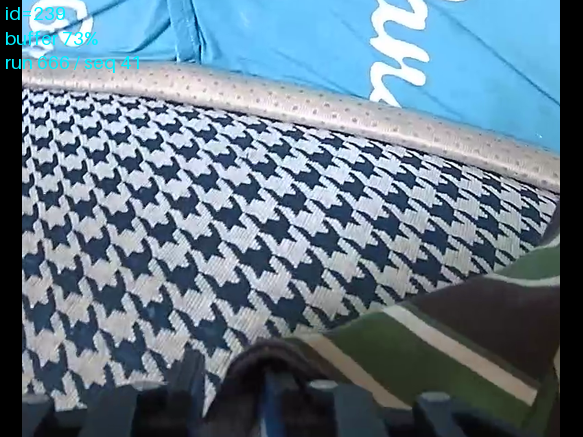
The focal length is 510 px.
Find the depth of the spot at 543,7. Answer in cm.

27.8 cm

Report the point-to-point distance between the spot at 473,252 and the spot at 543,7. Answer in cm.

17.6 cm

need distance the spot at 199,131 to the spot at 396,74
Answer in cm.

13.3 cm

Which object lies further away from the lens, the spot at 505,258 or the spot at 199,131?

The spot at 199,131

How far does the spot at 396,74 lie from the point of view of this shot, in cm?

32.1 cm

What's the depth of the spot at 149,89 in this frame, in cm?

34.1 cm

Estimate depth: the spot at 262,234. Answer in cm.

23.3 cm

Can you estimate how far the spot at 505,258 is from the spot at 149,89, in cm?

25.4 cm

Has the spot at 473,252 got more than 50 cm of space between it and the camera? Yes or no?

No

